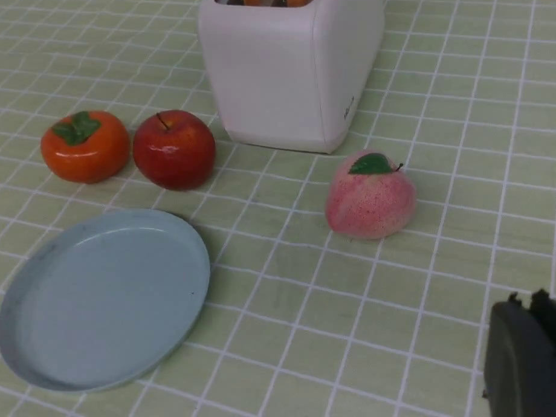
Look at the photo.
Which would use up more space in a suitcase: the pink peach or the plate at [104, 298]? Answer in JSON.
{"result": "the plate"}
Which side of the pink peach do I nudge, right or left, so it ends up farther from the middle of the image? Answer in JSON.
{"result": "left"}
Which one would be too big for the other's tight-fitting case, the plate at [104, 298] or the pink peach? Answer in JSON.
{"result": "the plate"}
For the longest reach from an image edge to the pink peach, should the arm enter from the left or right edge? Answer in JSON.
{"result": "left"}
